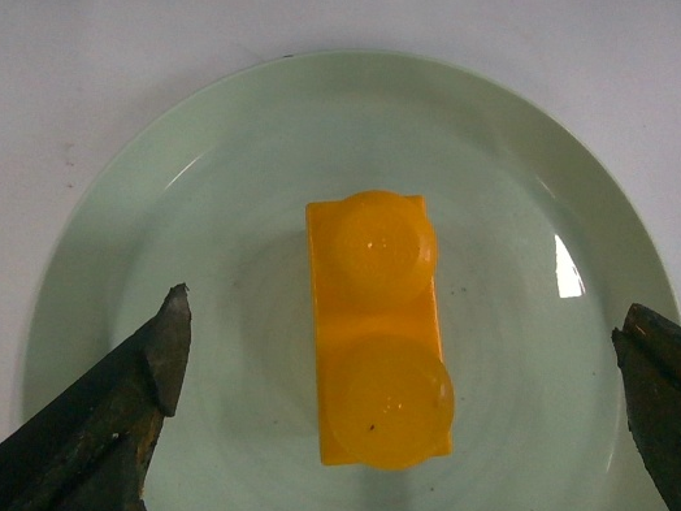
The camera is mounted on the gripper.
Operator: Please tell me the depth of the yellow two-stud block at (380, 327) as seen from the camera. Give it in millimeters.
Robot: Approximately 104 mm.
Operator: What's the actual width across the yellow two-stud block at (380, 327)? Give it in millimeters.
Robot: roughly 26 mm
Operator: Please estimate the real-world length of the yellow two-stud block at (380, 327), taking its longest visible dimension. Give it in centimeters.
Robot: 5.5 cm end to end.
